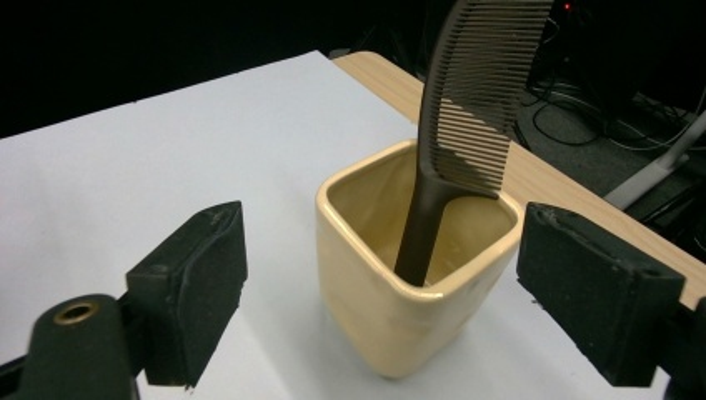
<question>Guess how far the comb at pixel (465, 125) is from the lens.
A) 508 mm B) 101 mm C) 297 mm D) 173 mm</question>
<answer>D) 173 mm</answer>
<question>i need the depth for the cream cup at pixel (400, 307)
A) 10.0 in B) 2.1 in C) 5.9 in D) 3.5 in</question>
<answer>C) 5.9 in</answer>
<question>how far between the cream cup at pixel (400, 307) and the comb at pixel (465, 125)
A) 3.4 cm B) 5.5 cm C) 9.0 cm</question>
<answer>C) 9.0 cm</answer>
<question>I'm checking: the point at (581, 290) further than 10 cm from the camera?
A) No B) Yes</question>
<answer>A) No</answer>
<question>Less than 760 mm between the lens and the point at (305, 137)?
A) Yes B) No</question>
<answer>A) Yes</answer>
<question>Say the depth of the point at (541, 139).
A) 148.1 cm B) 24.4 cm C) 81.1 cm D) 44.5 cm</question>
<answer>A) 148.1 cm</answer>
